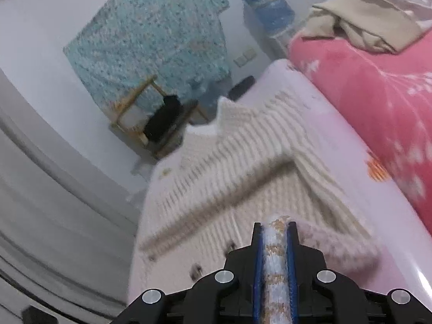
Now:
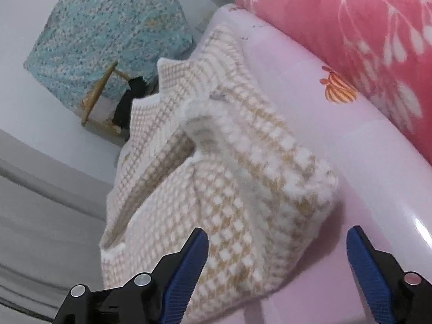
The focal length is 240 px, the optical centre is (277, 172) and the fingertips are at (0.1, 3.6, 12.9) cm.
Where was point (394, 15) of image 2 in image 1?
[420, 128]
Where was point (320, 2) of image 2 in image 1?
[371, 98]
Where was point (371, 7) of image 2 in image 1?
[406, 116]
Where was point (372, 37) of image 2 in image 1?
[403, 140]
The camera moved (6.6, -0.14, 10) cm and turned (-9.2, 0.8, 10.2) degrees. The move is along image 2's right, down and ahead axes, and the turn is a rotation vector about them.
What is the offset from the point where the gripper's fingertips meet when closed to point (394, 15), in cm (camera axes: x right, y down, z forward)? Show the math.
Same point in image 1: (420, 128)
Lens distortion: too large to triangulate
Depth ≈ 13.7 cm
Right of the camera ≈ 8.9 cm
Down from the camera ≈ -11.9 cm
From the fingertips = (right, down, depth) - fingertips = (8.9, -11.9, 13.7) - (0.1, 3.6, 12.9) = (8.8, -15.5, 0.8) cm
Would closing now pinch that exact spot? no
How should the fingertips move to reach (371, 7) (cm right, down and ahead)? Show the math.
Same point in image 1: (406, 116)
Lens distortion: too large to triangulate
Depth ≈ 15.5 cm
Right of the camera ≈ 7.9 cm
Down from the camera ≈ -13.9 cm
From the fingertips = (right, down, depth) - fingertips = (7.9, -13.9, 15.5) - (0.1, 3.6, 12.9) = (7.8, -17.5, 2.6) cm
Would closing now pinch that exact spot? no
